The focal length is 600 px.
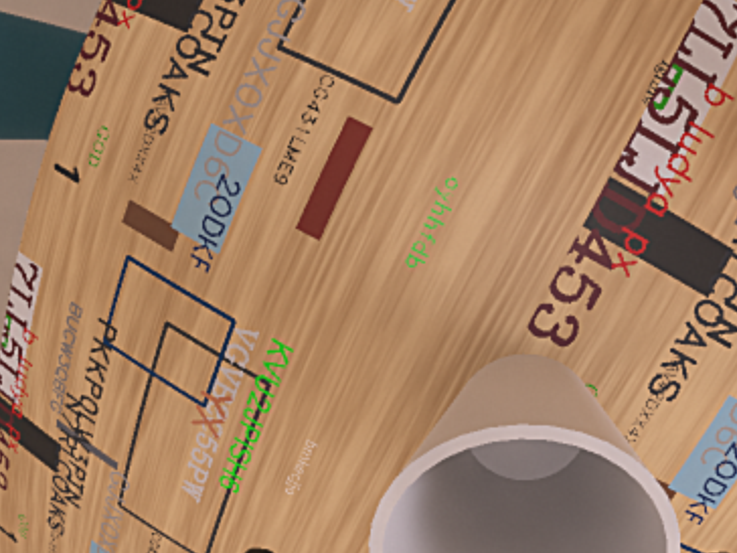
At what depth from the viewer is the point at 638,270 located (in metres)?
0.174

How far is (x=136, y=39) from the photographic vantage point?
20.5cm

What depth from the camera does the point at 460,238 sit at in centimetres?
18.7

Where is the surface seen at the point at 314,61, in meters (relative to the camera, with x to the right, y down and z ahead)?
(-0.019, -0.070, 0.190)

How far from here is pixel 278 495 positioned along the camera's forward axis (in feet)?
0.720

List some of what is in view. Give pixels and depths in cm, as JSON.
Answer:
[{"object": "cup", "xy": [525, 527], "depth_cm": 16.6}]

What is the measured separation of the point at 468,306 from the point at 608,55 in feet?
0.299

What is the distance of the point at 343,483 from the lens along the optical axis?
0.693 ft

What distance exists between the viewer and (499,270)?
185 mm

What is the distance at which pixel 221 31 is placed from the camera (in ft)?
0.644

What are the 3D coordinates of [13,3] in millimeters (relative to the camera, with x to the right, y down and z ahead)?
(-813, -597, 1096)

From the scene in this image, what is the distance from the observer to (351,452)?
208 mm
